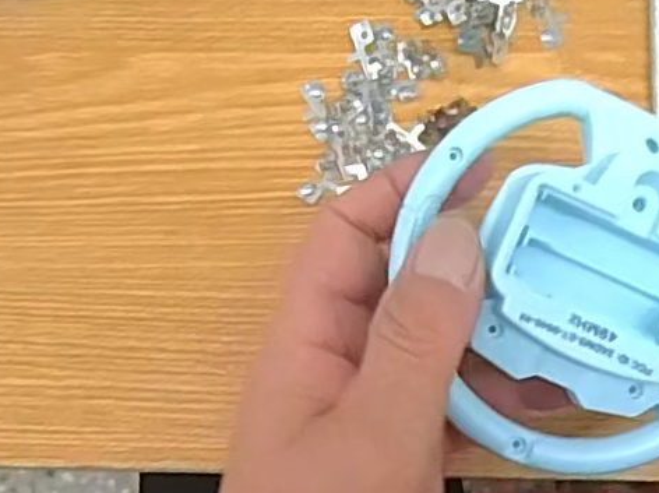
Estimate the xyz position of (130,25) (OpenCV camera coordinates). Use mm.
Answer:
(-76, -85, 325)

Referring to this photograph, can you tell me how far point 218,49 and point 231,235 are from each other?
74mm

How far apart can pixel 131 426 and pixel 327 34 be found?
0.524 feet

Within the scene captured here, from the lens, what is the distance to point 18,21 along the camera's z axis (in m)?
0.33

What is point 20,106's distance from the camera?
0.32 metres

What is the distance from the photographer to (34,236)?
0.30 metres

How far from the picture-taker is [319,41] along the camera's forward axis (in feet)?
1.05

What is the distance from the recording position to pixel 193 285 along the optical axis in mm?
292

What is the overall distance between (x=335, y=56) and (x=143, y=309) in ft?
0.38

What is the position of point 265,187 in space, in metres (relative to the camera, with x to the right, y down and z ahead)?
(-0.023, -0.021, 0.304)

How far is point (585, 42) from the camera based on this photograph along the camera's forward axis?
0.31 meters

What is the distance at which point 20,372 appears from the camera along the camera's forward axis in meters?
0.29

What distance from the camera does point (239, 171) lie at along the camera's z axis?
30.5 cm

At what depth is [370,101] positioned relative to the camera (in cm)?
30.7

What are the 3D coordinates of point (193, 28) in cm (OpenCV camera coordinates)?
(-5.2, -8.3, 32.3)

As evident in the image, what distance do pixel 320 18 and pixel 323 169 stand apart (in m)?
0.06

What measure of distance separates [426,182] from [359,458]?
0.248 ft
